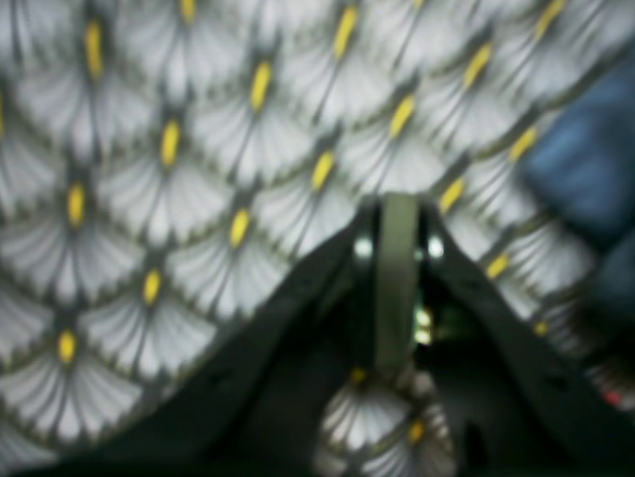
Guess how far the point at (89, 332) is from the lens. Measure in cm. A rough figure will do. Just the number. Answer: 12
I want to know how far the point at (290, 307) is from the camera. Measure in cm. A rough figure will do. Just the number. Answer: 8
What's the depth of the point at (375, 462) in this frame? Measure in cm. A rough figure will do. Just the number. Answer: 13
